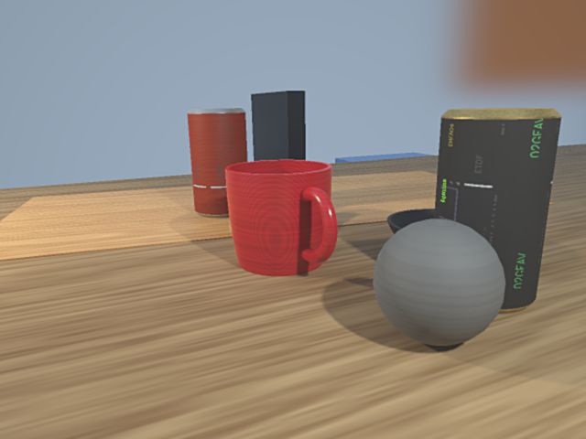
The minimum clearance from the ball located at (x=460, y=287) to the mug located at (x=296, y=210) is 4 centimetres.
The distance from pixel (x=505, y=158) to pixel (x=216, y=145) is 31 centimetres.
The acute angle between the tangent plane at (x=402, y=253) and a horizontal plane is 50°.
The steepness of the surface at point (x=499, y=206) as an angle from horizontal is 90°.
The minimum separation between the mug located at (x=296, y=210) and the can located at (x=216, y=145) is 11 centimetres.
